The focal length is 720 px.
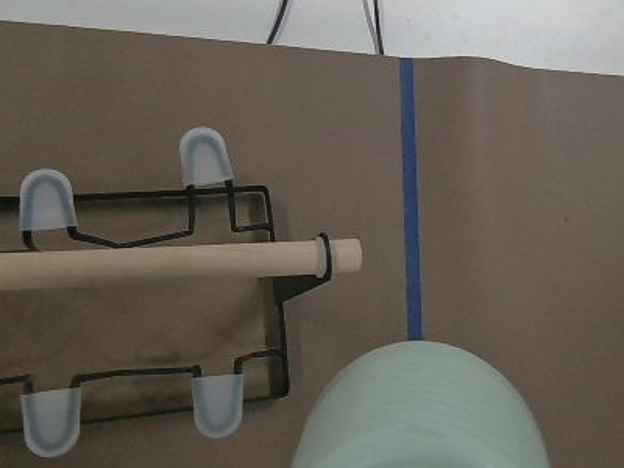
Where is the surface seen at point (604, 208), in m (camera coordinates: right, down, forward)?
(0.217, -0.019, 0.524)

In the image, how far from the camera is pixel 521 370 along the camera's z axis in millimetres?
493

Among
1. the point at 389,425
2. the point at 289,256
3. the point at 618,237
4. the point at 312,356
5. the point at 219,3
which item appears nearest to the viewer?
the point at 389,425

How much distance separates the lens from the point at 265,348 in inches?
18.18

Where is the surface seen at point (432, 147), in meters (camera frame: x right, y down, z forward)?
(0.085, -0.061, 0.505)

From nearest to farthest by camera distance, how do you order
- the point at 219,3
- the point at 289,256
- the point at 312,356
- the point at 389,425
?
the point at 389,425 < the point at 289,256 < the point at 312,356 < the point at 219,3

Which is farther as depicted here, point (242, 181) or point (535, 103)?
point (535, 103)

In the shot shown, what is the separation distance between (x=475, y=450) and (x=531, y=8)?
1.991 feet

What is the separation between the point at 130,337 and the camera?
0.448m

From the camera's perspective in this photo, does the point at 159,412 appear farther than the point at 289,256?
Yes

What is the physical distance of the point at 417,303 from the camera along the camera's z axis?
1.598 ft

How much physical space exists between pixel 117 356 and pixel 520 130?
1.033 ft

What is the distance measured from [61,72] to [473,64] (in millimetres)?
280

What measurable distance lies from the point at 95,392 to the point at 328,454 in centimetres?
32.9

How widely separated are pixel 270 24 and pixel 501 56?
21.1 cm

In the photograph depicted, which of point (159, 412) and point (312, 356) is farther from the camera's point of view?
point (312, 356)

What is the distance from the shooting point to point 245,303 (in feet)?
1.519

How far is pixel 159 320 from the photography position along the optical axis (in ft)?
1.483

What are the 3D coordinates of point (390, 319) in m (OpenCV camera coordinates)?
(0.052, 0.056, 0.482)

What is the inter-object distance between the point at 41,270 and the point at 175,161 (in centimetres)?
20.6

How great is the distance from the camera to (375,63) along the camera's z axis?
1.664 ft

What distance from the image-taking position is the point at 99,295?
1.471 ft

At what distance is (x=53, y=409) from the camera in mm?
290
